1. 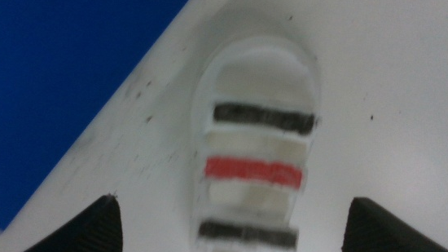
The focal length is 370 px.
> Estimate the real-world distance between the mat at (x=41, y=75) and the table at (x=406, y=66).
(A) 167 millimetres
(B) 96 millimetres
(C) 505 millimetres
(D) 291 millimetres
(A) 167 millimetres
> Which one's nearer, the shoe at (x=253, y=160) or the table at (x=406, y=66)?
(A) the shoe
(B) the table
(A) the shoe
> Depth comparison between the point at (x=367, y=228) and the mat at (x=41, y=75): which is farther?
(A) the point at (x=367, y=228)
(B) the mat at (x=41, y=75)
(B) the mat at (x=41, y=75)
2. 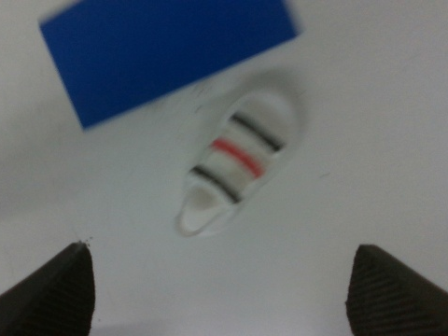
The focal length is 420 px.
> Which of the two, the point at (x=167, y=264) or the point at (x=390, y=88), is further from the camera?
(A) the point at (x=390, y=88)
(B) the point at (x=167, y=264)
(B) the point at (x=167, y=264)
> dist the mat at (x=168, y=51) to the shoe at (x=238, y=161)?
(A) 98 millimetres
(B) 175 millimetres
(A) 98 millimetres
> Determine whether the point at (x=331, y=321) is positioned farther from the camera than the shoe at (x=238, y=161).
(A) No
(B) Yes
(B) Yes
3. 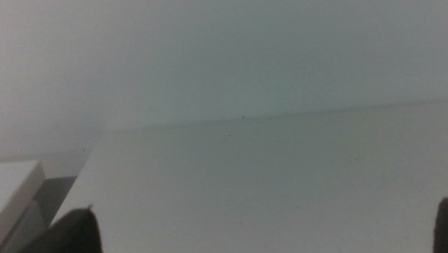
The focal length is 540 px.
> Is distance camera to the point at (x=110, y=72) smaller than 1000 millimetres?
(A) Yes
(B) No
(A) Yes
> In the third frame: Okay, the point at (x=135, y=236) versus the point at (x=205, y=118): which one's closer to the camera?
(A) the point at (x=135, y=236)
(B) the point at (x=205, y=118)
(A) the point at (x=135, y=236)
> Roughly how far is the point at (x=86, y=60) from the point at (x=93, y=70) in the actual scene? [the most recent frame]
14 millimetres
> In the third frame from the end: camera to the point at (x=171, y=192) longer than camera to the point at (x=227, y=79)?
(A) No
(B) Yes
(B) Yes
